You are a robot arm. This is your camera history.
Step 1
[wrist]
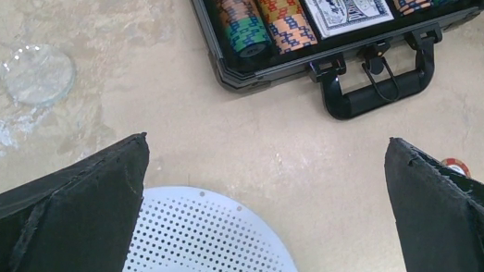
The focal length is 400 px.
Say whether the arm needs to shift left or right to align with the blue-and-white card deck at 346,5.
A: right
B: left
A: right
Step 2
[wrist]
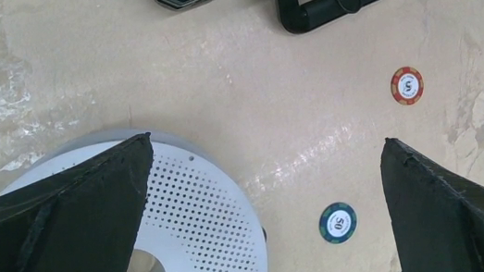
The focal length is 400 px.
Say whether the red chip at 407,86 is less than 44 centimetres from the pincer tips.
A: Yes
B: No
A: Yes
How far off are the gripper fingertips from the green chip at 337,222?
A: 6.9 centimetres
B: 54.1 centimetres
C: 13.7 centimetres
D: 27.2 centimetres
D: 27.2 centimetres
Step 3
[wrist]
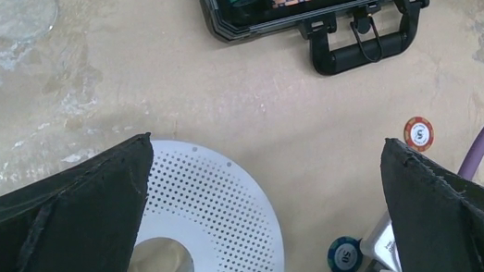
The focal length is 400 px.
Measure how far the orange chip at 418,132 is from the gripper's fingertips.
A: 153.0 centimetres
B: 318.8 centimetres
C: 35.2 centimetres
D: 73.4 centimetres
C: 35.2 centimetres
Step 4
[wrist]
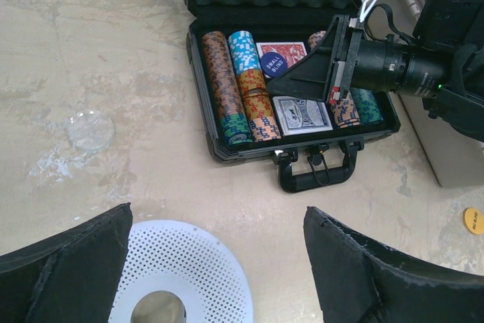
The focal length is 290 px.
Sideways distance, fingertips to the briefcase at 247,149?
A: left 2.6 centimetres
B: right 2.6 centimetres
B: right 2.6 centimetres
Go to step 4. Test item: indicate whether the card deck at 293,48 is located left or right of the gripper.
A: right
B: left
A: right
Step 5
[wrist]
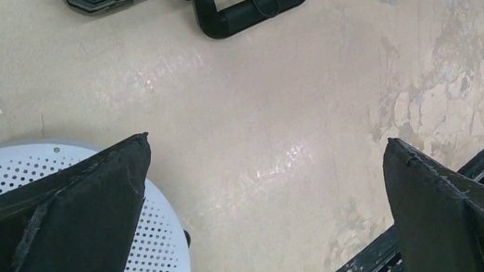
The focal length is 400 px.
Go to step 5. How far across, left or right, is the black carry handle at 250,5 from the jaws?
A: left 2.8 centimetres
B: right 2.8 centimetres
A: left 2.8 centimetres
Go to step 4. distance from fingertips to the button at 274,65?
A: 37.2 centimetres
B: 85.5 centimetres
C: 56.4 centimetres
A: 37.2 centimetres
